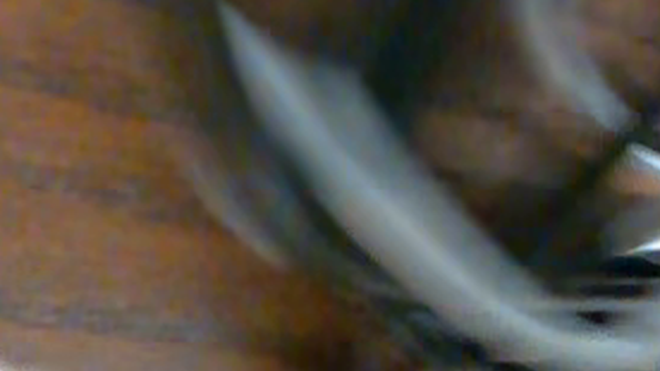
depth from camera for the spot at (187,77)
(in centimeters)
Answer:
I'd say 7.5 centimeters.
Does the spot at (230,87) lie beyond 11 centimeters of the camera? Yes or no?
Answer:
no
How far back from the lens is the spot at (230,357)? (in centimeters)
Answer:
The depth is 8.9 centimeters.
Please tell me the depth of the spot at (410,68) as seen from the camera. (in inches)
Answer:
That's 3.2 inches.
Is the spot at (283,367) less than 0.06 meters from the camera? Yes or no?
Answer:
no
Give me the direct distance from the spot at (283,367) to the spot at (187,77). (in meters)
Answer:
Looks like 0.036 meters.
